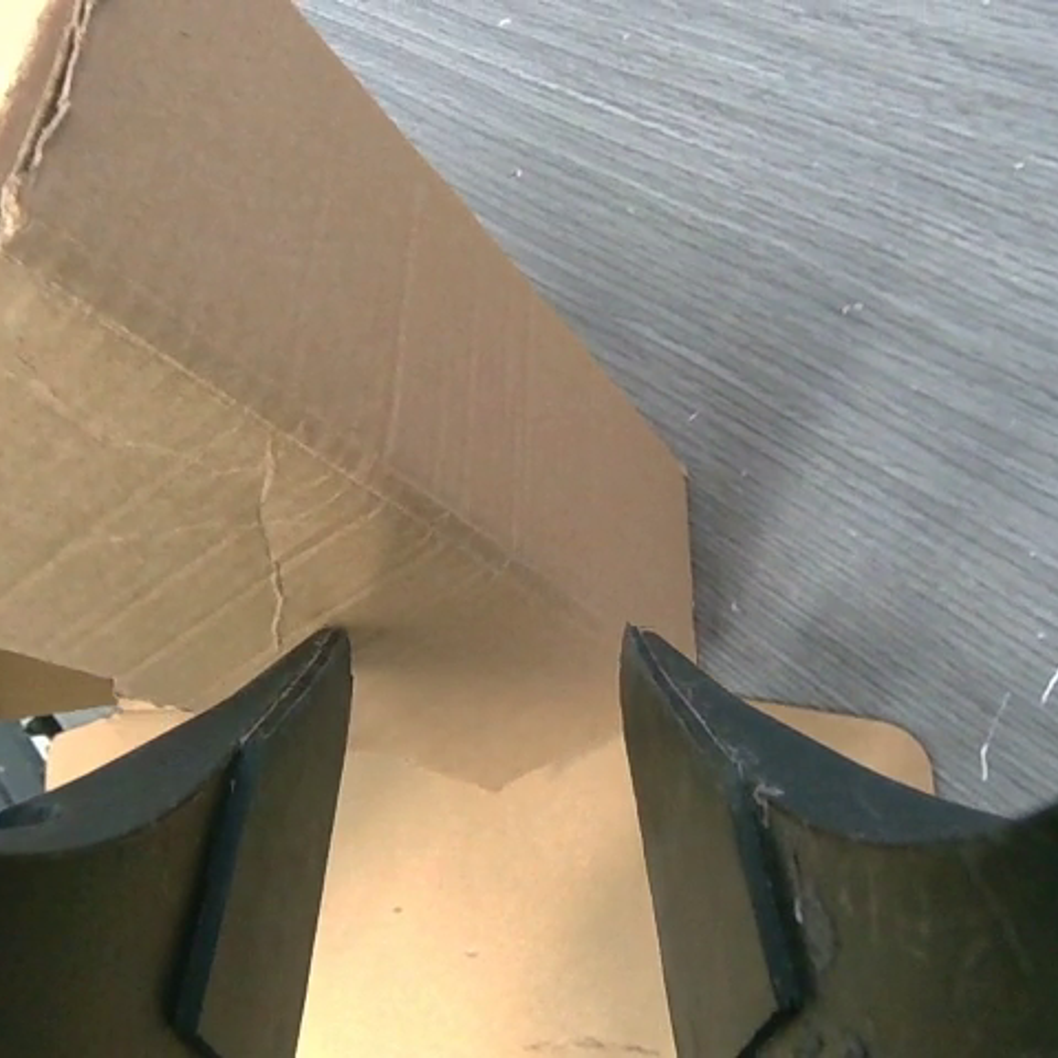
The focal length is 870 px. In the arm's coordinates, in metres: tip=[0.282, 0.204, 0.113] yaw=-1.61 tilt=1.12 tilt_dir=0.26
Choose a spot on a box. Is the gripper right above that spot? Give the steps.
Box: pixel (177, 384)
Spot straight below the gripper: (503, 644)
Offset right in the image ~ 0.004 m
Offset up in the image ~ 0.025 m
Image right, in the arm's axes = (cos(yaw), sin(yaw)) = (cos(-1.61), sin(-1.61)) = (-0.039, -0.999)
Image up, in the arm's axes = (-sin(yaw), cos(yaw)) = (0.999, -0.039)
Move = offset right * image right + offset up * image up = 0.004 * (-0.039, -0.999) + 0.025 * (0.999, -0.039) = (0.025, -0.005) m
New position = tip + move = (0.282, 0.204) + (0.025, -0.005) = (0.307, 0.199) m
Length of the move = sqrt(0.025**2 + (-0.005)**2) = 0.025 m
Lined up (within 0.02 m)? 0.025 >= 0.02, so no
